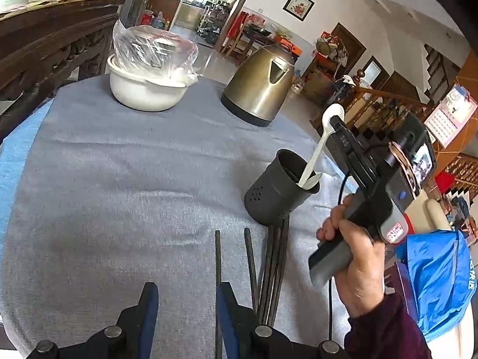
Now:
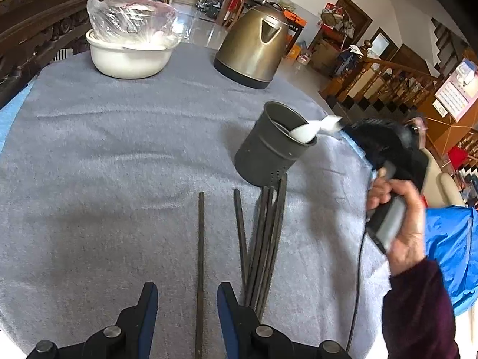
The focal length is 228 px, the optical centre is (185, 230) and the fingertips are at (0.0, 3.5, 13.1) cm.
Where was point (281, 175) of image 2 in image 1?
[286, 215]
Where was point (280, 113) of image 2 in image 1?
[292, 162]
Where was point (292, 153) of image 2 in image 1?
[297, 197]
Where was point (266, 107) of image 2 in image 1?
[278, 155]
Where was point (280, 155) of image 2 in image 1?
[285, 198]
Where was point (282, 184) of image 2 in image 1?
[285, 222]
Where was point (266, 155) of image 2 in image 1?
[274, 198]
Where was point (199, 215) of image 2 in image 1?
[216, 252]
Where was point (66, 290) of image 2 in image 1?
[98, 319]
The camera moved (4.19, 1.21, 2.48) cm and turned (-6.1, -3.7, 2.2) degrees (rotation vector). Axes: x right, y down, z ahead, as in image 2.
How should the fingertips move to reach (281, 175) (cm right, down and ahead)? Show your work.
Match in image 1: (286, 215)
Lens distortion: large, but it has little effect on this depth
Without the rotation = (286, 215) rotated by (6.1, 3.7, -2.2) degrees = (305, 185)
Shift in x = 305 - 281 = 24 px
Pixels from centre = 305 - 185 = 120 px
Depth = (focal length * move right - pixels from centre * move ahead) / shift = (228 * 4.19 - 120 * 2.48) / 24 = (955.32 - 297.6) / 24 = 657.72 / 24 = 27.4 cm
Right of the camera ≈ 12.7 cm
Down from the camera ≈ -7.3 cm
Offset = (right, down, depth) - fingertips = (12.7, -7.3, 27.4) - (0.0, 3.5, 13.1) = (12.7, -10.8, 14.3) cm
If I closed now, would that point be between the fingertips? no
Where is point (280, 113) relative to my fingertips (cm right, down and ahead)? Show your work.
Match in image 1: (292, 162)
Lens distortion: too large to triangulate
Estimated depth ≈ 25.2 cm
Right of the camera ≈ 12.6 cm
Down from the camera ≈ -15.3 cm
Offset = (right, down, depth) - fingertips = (12.6, -15.3, 25.2) - (0.0, 3.5, 13.1) = (12.6, -18.8, 12.1) cm
If I closed now, would that point be between the fingertips? no
